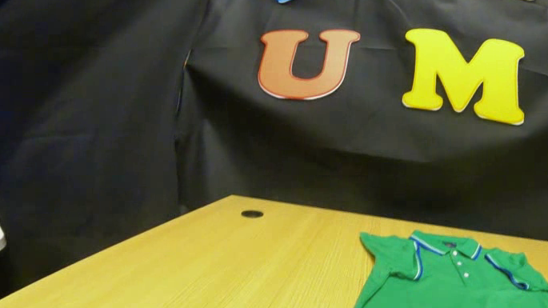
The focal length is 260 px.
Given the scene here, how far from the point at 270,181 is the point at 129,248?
0.499 m

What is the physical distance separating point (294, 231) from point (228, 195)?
0.397 metres

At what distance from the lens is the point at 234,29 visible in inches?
33.05

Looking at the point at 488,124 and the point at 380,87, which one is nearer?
the point at 488,124

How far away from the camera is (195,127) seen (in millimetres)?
877

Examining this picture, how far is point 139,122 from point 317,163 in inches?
23.43

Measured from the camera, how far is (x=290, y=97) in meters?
0.777

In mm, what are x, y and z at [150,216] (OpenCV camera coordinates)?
(-443, 216, 808)

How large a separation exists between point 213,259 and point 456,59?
0.801 m

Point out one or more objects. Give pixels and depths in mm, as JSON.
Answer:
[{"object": "wooden table", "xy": [178, 280], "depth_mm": 317}]

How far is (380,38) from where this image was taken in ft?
2.243

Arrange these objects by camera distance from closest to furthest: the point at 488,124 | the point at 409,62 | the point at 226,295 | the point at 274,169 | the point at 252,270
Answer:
the point at 226,295 < the point at 252,270 < the point at 488,124 < the point at 409,62 < the point at 274,169

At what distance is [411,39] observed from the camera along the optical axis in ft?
2.006

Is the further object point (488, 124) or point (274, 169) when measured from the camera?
point (274, 169)

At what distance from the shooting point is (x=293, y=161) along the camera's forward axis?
2.566 feet

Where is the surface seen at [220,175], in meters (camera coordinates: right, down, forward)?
(-0.185, 0.077, 0.869)

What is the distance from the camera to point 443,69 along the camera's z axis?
0.565 m

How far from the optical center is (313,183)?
2.477 ft
